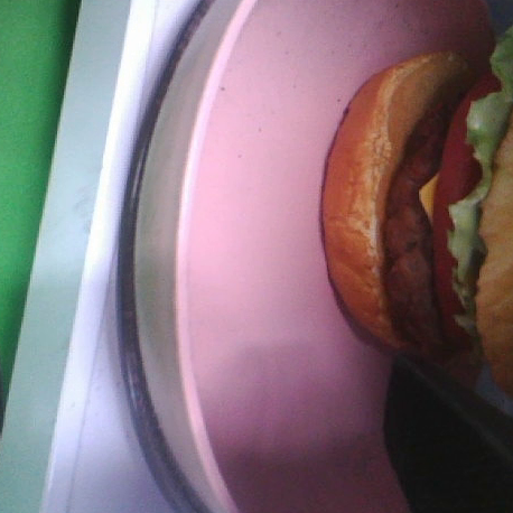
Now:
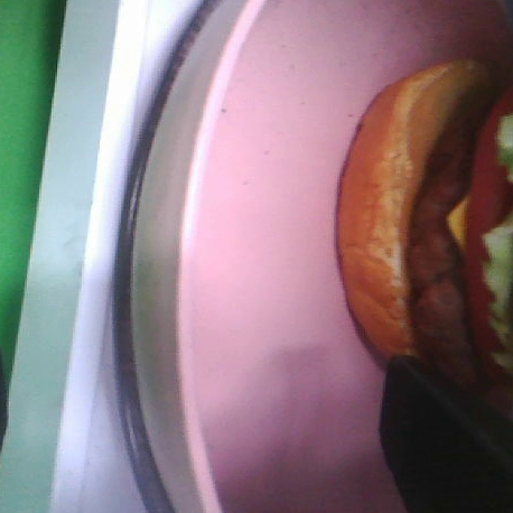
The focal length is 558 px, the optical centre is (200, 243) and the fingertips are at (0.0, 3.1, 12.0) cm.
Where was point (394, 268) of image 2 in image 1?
[371, 239]
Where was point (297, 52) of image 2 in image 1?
[292, 38]
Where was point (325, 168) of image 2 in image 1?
[313, 148]
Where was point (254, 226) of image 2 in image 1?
[245, 196]
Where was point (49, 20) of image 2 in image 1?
[65, 4]
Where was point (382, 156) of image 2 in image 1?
[365, 137]
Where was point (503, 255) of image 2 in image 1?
[465, 225]
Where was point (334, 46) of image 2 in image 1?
[325, 35]
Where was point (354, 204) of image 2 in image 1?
[338, 181]
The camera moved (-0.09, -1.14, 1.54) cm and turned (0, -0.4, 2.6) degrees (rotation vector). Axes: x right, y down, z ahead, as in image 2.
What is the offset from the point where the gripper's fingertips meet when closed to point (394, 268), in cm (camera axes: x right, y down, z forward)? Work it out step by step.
In image 1: (371, 239)
Lens distortion: small
With the camera's turn undone = (371, 239) rotated by (0, 0.4, -2.6) degrees = (375, 231)
Parallax in y = 231 − 268 = -37 px
Pixels from centre = 231 − 243 = -12 px
Depth = (focal length × move down − pixels from centre × move ahead) / parallax = (558 × (-1.14) − (-12) × 1.54) / (-37) = (-636.12 − (-18.48)) / (-37) = -617.64 / (-37) = 16.7 cm
Right of the camera = (x − centre x) × depth / focal length = (394 − 200) × 16.7 / 558 = 5.8 cm
Down from the camera = (y − centre y) × depth / focal length = (268 − 243) × 16.7 / 558 = 0.7 cm
From the fingertips = (right, down, depth) − fingertips = (5.8, 0.7, 16.7) − (0.0, 3.1, 12.0) = (5.8, -2.4, 4.7) cm
Between the fingers? no
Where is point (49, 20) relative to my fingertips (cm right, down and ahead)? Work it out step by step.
In image 1: (65, 4)
Lens distortion: small
With the camera's turn undone = (65, 4) rotated by (0, 0.4, -2.6) degrees = (58, 11)
Parallax in x = 58 − 49 = 9 px, too small to triangulate
Depth ≈ 15.3 cm
Right of the camera = (x − centre x) × depth / focal length = (49 − 200) × 15.3 / 558 = -4.1 cm
Down from the camera = (y − centre y) × depth / focal length = (20 − 243) × 15.3 / 558 = -6.1 cm
From the fingertips = (right, down, depth) − fingertips = (-4.1, -6.1, 15.3) − (0.0, 3.1, 12.0) = (-4.1, -9.2, 3.3) cm
Between the fingers? no
